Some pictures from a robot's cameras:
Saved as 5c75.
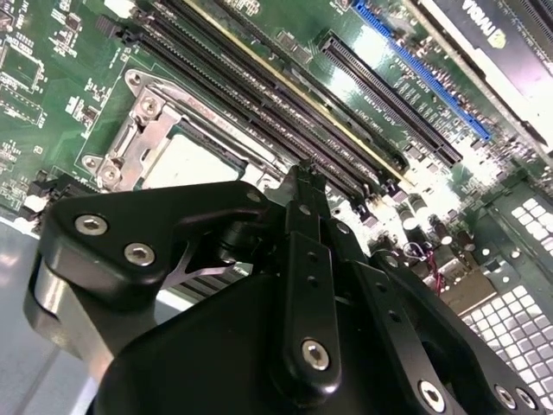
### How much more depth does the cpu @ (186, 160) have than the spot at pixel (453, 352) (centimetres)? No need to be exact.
8 centimeters.

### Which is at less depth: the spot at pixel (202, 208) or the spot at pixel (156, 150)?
The spot at pixel (202, 208).

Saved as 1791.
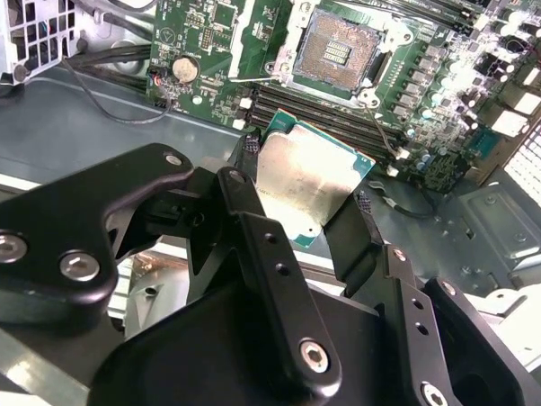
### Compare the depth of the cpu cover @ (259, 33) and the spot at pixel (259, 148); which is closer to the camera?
The spot at pixel (259, 148).

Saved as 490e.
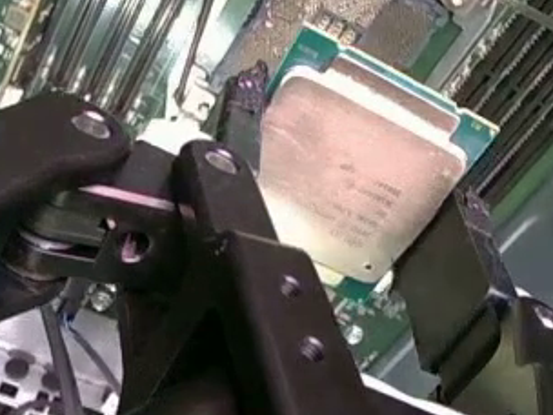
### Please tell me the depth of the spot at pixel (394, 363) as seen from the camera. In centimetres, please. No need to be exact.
29 centimeters.

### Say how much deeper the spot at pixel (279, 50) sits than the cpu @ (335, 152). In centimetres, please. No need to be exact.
7 centimeters.

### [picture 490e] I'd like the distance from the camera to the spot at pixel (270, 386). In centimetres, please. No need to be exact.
7 centimeters.

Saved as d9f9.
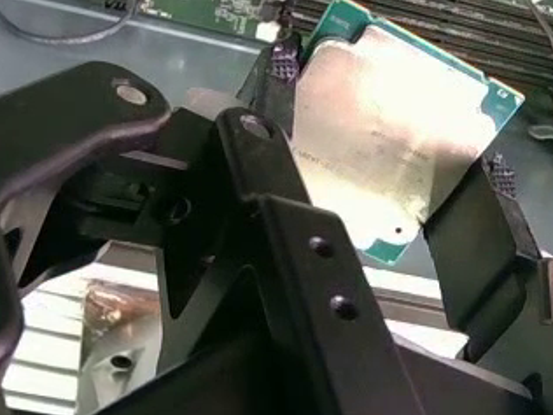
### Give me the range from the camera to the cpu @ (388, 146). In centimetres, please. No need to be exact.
15 centimeters.

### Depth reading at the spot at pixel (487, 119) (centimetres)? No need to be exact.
15 centimeters.

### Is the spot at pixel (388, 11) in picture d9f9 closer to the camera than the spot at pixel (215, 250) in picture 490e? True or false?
False.

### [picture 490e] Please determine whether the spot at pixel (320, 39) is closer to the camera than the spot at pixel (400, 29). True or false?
True.

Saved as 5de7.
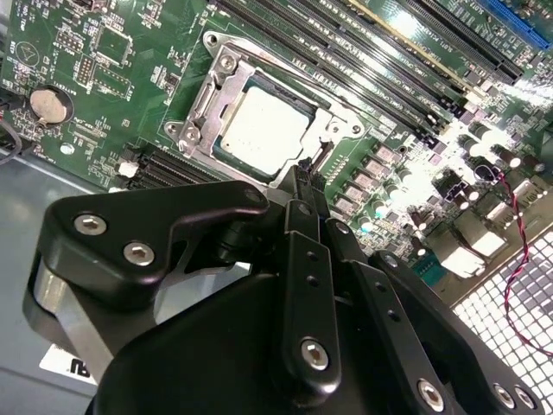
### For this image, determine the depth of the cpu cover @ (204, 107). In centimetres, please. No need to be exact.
19 centimeters.

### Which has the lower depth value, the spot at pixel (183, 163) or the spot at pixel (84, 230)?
The spot at pixel (84, 230).

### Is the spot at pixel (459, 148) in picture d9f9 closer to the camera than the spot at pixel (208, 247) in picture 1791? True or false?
False.

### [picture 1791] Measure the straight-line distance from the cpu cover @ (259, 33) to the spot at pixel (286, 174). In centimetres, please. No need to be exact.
18 centimeters.

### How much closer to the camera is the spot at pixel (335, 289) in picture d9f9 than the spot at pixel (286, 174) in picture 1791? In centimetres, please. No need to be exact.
6 centimeters.

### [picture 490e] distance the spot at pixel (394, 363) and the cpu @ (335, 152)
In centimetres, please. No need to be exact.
17 centimeters.

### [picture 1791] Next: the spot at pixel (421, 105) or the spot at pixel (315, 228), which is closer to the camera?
The spot at pixel (315, 228).

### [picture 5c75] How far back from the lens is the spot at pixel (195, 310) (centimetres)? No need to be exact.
7 centimeters.

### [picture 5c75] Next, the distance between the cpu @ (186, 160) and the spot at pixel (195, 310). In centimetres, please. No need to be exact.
12 centimeters.

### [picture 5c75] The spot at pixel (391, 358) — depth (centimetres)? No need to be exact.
7 centimeters.

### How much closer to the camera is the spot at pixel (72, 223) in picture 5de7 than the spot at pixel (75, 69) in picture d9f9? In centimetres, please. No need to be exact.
4 centimeters.

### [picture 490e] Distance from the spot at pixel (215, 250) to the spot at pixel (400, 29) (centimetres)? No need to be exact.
14 centimeters.

